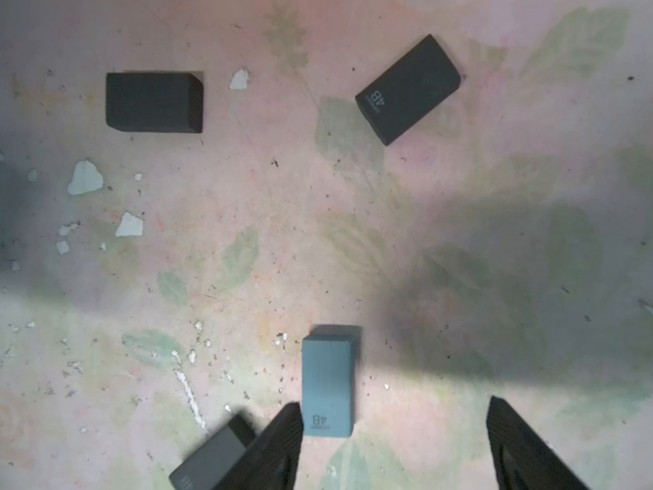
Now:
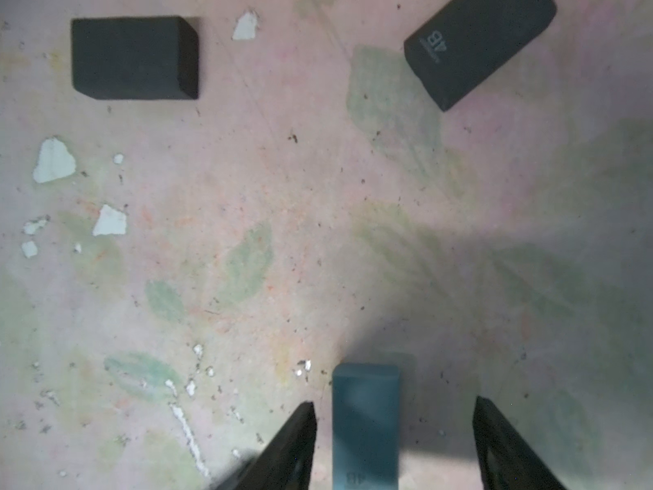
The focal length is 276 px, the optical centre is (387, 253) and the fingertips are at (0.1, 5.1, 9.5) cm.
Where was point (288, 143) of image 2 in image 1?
[271, 167]
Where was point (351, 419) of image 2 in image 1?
[317, 377]
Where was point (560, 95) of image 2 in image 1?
[469, 136]
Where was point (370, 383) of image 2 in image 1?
[331, 350]
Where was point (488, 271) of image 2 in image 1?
[419, 263]
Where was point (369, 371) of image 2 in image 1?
[330, 340]
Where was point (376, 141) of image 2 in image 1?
[337, 166]
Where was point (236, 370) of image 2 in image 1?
[228, 341]
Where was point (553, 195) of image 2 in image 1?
[465, 207]
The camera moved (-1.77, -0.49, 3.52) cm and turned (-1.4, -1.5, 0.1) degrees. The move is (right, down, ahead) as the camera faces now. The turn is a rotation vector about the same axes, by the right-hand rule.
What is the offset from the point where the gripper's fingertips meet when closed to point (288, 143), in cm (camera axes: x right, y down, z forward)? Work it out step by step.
Same point in image 1: (271, 167)
Lens distortion: small
Without the rotation = (271, 167) rotated by (1.4, 1.5, -0.1) degrees = (278, 161)
Shift in y = 161 − 143 = 18 px
Pixels from centre = 161 − 253 = -92 px
Depth = (focal length × move down − pixels from centre × move ahead) / shift = (276 × (-0.49) − (-92) × 3.52) / 18 = (-135.24 − (-323.84)) / 18 = 188.6 / 18 = 10.5 cm
Right of the camera ≈ -3.8 cm
Down from the camera ≈ -3.9 cm
Offset = (right, down, depth) − fingertips = (-3.8, -3.9, 10.5) − (0.1, 5.1, 9.5) = (-3.9, -9.0, 1.0) cm
If I closed now, would that point be between the fingertips? no
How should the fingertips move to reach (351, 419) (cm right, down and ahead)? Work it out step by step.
Same point in image 1: (317, 377)
Lens distortion: small
Without the rotation = (317, 377) rotated by (1.4, 1.5, -0.1) degrees = (326, 368)
Shift in y = 368 − 419 = -51 px
Pixels from centre = 368 − 253 = 115 px
Depth = (focal length × move down − pixels from centre × move ahead) / shift = (276 × (-0.49) − 115 × 3.52) / (-51) = (-135.24 − 404.8) / (-51) = -540.04 / (-51) = 10.6 cm
Right of the camera ≈ -1.4 cm
Down from the camera ≈ 5.9 cm
Offset = (right, down, depth) − fingertips = (-1.4, 5.9, 10.6) − (0.1, 5.1, 9.5) = (-1.5, 0.8, 1.1) cm
If I closed now, would that point be between the fingertips? maybe
